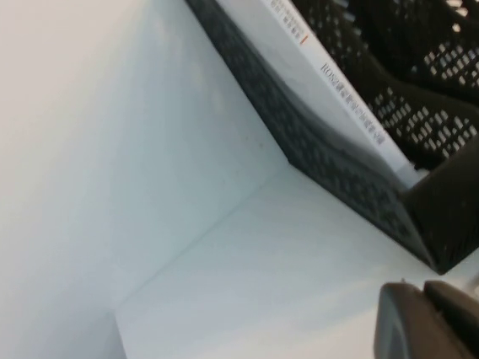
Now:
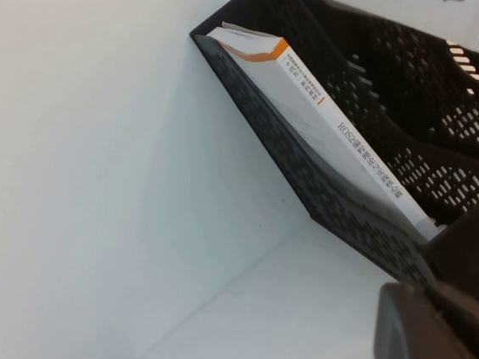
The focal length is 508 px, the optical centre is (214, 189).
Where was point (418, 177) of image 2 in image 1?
[399, 119]
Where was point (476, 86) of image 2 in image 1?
[461, 22]
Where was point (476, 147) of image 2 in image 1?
[458, 87]
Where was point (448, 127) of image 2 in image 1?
[430, 66]
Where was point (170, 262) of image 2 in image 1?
[145, 209]
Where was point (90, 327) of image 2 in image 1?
[65, 275]
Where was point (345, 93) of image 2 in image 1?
[327, 29]
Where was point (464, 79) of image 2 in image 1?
[449, 15]
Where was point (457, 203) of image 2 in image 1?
[437, 147]
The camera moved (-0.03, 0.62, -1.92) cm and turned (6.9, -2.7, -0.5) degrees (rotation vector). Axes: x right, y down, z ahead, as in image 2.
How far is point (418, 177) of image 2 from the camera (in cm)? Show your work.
Match in image 1: (399, 119)
Lens distortion: small
With the camera's turn undone = (399, 119) rotated by (-6.9, 2.7, 0.5) degrees = (425, 182)
Shift in x = 425 - 418 = 7 px, too small to triangulate
Estimated depth ≈ 49.8 cm
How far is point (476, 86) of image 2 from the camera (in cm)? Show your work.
Match in image 1: (461, 22)
Lens distortion: small
With the camera's turn undone = (461, 22) rotated by (-6.9, 2.7, 0.5) degrees = (484, 87)
Shift in x = 484 - 476 = 8 px, too small to triangulate
Estimated depth ≈ 54.9 cm
